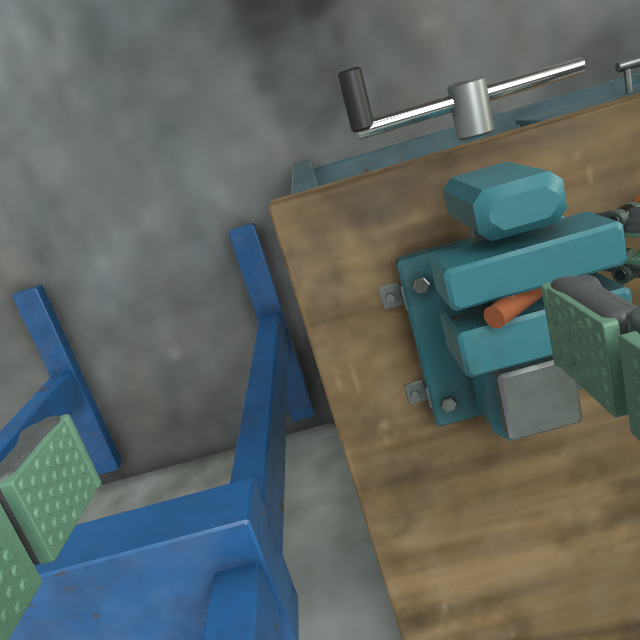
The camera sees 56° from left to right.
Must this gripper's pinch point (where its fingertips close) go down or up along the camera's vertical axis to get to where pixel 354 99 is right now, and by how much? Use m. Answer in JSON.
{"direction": "up", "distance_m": 0.177}

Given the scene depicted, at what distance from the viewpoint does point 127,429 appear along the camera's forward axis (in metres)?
1.542

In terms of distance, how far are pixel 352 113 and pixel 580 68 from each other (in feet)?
0.546

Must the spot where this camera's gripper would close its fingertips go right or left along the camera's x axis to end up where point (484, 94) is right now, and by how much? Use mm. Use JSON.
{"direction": "right", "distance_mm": 120}

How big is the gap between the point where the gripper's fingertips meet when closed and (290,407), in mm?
1343

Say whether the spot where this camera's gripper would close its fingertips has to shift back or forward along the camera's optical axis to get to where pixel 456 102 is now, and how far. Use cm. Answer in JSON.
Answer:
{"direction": "forward", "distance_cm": 26.5}

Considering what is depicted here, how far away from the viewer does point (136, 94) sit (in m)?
1.289

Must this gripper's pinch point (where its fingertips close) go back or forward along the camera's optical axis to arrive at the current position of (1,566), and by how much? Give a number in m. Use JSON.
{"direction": "back", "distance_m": 0.040}

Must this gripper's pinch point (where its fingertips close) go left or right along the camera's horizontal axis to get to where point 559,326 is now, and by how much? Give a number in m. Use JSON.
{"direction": "right", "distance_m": 0.065}

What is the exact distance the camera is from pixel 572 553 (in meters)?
0.657

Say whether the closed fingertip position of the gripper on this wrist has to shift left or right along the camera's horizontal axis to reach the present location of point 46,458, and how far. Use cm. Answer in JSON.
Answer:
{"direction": "left", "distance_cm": 6.8}

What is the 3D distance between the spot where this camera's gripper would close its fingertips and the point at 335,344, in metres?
0.399

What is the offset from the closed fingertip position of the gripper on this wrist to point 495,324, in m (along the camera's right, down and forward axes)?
(0.120, -0.017, 0.232)

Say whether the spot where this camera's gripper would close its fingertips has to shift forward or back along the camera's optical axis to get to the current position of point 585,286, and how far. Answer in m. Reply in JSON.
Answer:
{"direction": "back", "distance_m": 0.019}

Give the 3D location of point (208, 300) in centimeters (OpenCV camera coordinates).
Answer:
(-26.7, -4.7, 144.1)

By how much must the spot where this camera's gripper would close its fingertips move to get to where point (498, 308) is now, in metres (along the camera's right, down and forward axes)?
(0.120, -0.027, 0.225)

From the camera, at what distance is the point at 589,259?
0.395 metres

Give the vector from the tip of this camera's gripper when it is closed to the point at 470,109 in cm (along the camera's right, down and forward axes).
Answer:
(11.0, -17.0, 26.2)
